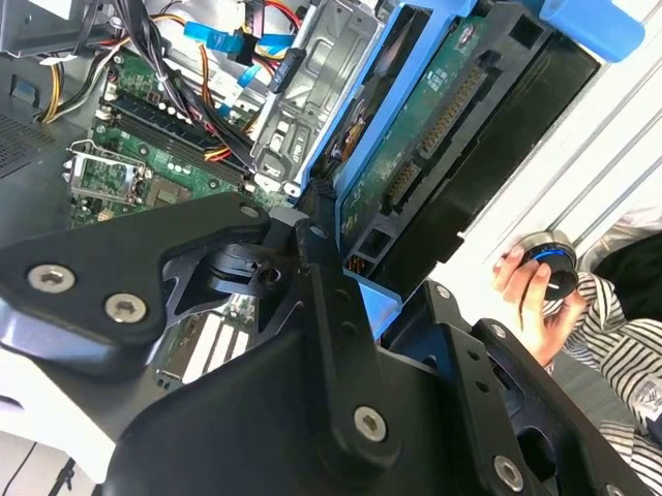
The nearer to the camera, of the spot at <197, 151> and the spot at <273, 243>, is the spot at <273, 243>.
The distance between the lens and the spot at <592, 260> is 73.6 centimeters.
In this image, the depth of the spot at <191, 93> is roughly 32.9 centimeters.
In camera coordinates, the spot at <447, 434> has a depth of 7.5 centimeters.
